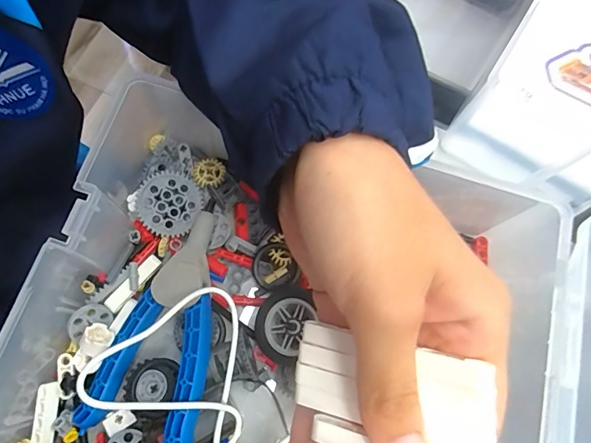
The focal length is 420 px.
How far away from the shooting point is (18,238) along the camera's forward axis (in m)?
0.346

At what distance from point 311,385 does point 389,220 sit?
0.077m

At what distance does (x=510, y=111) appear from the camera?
0.973ft

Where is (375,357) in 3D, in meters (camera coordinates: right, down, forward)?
(0.024, 0.042, 0.131)

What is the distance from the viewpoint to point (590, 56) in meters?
0.315

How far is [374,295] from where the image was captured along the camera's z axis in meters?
0.124

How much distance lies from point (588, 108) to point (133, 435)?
35.3 cm

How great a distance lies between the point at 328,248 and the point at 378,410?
5.5 centimetres

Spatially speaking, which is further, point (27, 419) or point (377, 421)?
point (27, 419)

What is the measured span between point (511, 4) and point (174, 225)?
0.983 ft

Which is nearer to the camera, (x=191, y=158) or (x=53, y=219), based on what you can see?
(x=191, y=158)

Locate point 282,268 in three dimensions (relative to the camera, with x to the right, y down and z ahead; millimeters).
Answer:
(-8, 28, 256)

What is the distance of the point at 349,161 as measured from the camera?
135mm

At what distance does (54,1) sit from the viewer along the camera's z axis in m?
0.248

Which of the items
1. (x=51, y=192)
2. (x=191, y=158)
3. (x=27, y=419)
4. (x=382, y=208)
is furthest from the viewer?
(x=51, y=192)

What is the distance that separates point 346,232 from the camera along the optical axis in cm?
12.7

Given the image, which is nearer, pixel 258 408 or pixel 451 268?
pixel 451 268

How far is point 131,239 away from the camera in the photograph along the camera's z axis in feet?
0.806

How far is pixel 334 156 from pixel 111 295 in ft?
0.547

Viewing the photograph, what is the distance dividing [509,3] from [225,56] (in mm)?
271

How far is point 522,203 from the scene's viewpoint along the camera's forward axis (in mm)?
224

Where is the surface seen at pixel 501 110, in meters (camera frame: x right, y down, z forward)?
(0.139, -0.075, 0.296)

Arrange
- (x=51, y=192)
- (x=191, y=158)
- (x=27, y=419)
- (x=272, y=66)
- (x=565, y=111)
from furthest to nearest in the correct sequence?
(x=51, y=192), (x=565, y=111), (x=191, y=158), (x=27, y=419), (x=272, y=66)
